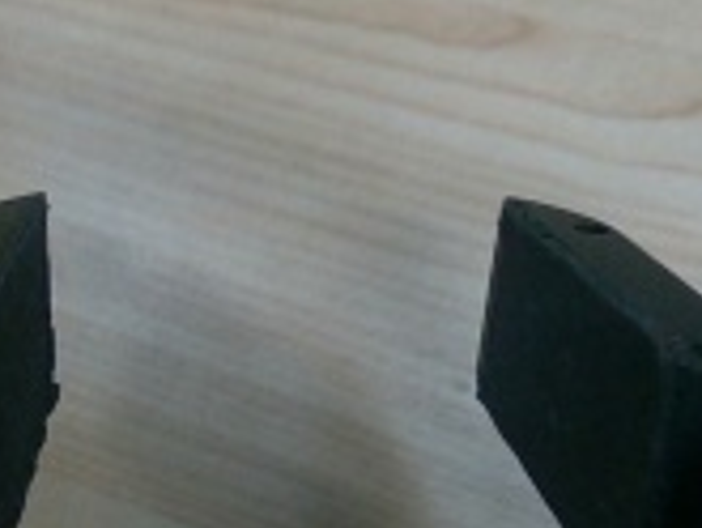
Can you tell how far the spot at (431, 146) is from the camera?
Around 14.9cm.
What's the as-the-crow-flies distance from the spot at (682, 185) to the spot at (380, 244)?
Around 4.9cm.
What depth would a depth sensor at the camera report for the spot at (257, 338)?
Around 13.1cm.
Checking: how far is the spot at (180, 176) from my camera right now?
Around 13.9cm.
